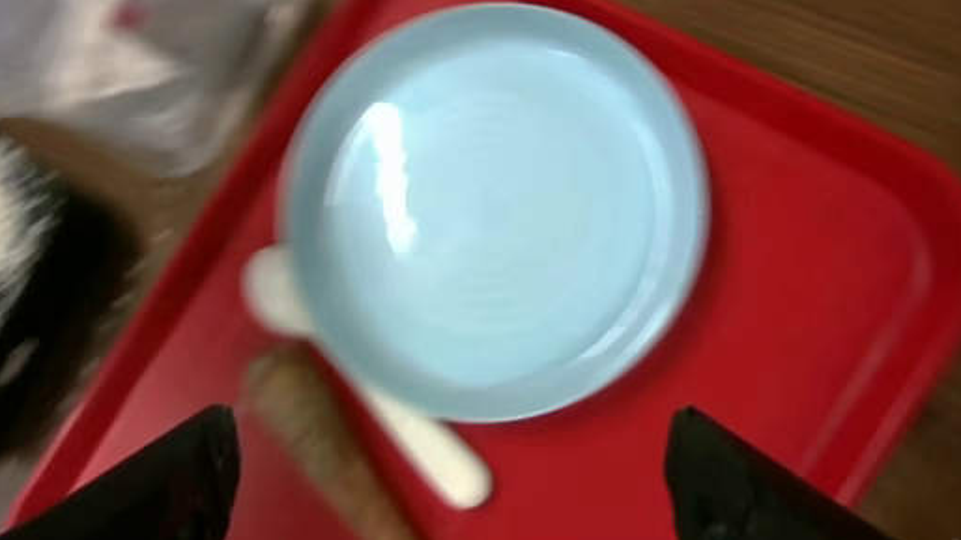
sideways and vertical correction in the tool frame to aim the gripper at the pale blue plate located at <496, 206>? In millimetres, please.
right by 19 / down by 43
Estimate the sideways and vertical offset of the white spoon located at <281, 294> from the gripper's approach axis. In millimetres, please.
left by 85 / down by 88
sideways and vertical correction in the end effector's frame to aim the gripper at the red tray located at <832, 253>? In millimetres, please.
right by 155 / down by 46
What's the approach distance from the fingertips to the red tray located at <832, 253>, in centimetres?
14.7
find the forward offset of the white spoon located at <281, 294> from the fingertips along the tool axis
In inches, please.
7.1
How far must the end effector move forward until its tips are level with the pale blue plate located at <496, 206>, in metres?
0.186
